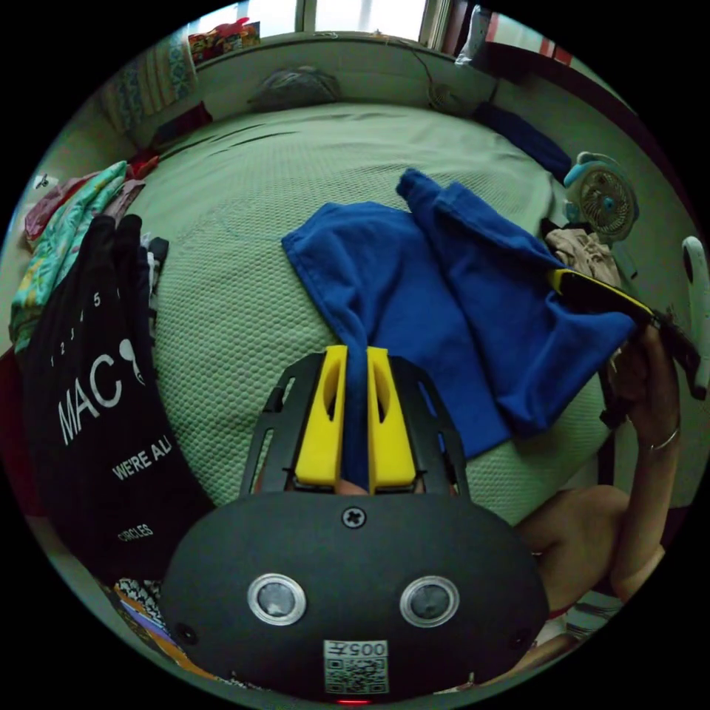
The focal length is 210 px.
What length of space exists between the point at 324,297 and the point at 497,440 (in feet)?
0.933

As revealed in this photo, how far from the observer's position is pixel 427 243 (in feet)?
0.902

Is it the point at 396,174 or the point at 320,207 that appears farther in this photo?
the point at 396,174

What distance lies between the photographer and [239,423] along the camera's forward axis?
0.206 metres

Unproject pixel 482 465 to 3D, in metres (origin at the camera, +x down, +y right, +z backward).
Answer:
(0.131, 0.158, -0.213)

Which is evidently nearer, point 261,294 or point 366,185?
point 261,294

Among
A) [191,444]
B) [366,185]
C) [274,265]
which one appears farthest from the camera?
[366,185]

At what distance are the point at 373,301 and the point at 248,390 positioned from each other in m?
0.178

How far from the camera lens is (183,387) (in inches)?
7.99

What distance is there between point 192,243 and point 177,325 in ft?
0.521

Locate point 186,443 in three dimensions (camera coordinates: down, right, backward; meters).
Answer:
(0.103, -0.212, -0.194)

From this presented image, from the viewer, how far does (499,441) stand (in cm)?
22.0

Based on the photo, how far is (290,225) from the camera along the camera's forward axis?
0.269 metres

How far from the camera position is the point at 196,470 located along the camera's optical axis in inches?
7.46

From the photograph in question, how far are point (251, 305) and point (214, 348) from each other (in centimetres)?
6.9

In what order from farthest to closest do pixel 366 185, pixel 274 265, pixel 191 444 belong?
pixel 366 185, pixel 274 265, pixel 191 444

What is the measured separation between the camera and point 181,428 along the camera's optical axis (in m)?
0.196

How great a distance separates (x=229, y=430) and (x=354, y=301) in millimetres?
209

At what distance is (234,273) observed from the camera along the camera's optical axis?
0.790 feet

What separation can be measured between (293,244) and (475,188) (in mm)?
454

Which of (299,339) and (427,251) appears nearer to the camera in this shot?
(299,339)

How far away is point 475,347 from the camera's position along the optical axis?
0.827ft

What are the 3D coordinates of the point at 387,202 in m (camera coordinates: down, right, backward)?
(-0.275, 0.053, -0.298)
